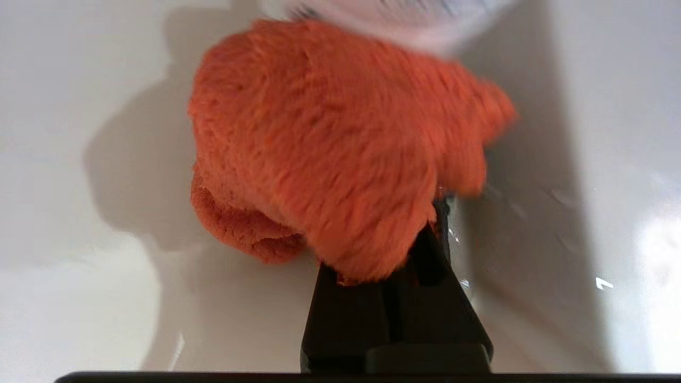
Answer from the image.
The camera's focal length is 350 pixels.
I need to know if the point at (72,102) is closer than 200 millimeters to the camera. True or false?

true

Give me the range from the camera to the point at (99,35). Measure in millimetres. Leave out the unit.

136

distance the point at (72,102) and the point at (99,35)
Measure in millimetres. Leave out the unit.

29

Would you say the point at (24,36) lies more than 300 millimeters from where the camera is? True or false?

false

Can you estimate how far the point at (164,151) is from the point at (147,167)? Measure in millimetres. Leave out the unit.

10

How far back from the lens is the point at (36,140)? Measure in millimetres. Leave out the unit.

132

